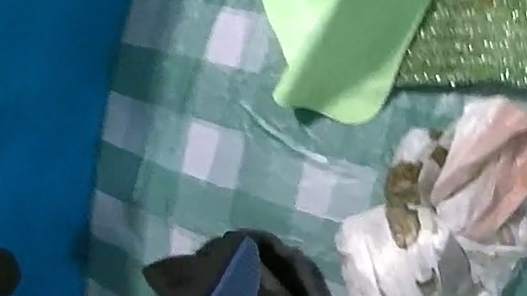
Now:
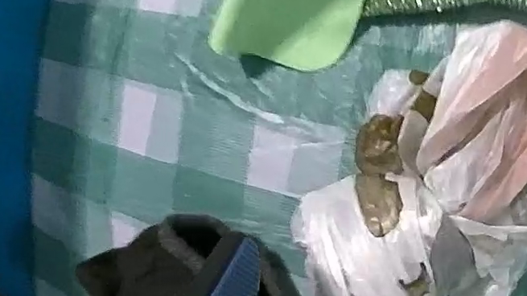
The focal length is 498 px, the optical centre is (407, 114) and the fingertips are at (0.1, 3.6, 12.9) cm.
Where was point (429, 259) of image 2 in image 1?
[438, 266]
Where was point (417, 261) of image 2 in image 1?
[429, 266]
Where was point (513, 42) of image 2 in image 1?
[505, 113]
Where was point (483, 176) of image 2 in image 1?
[479, 209]
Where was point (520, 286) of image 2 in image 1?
[504, 294]
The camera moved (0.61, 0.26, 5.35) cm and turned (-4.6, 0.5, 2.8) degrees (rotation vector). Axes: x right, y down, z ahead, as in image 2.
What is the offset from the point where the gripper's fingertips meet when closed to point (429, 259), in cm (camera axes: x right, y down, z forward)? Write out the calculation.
In image 1: (438, 266)
Lens distortion: small
With the camera's turn undone = (438, 266) rotated by (4.6, -0.5, -2.8) degrees = (439, 222)
Parallax in y = 222 - 259 = -37 px
Pixels from centre = 222 - 114 = 108 px
Depth = (focal length * move down - pixels from centre * move ahead) / parallax = (498 * 0.26 - 108 * 5.35) / (-37) = (129.48 - 577.8) / (-37) = -448.32 / (-37) = 12.1 cm
Right of the camera = (x - centre x) * depth / focal length = (429 - 407) * 12.1 / 498 = 0.5 cm
Down from the camera = (y - centre y) * depth / focal length = (259 - 114) * 12.1 / 498 = 3.5 cm
From the fingertips = (right, down, depth) - fingertips = (0.5, 3.5, 12.1) - (0.1, 3.6, 12.9) = (0.4, -0.1, -0.8) cm
Would the fingertips close on that exact spot? yes
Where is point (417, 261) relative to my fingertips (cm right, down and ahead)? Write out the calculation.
In image 1: (429, 266)
Lens distortion: too large to triangulate
Depth ≈ 12.6 cm
Right of the camera = (x - centre x) * depth / focal length = (417 - 407) * 12.6 / 498 = 0.3 cm
Down from the camera = (y - centre y) * depth / focal length = (261 - 114) * 12.6 / 498 = 3.7 cm
From the fingertips = (right, down, depth) - fingertips = (0.3, 3.7, 12.6) - (0.1, 3.6, 12.9) = (0.2, 0.1, -0.3) cm
Would the fingertips close on that exact spot? yes
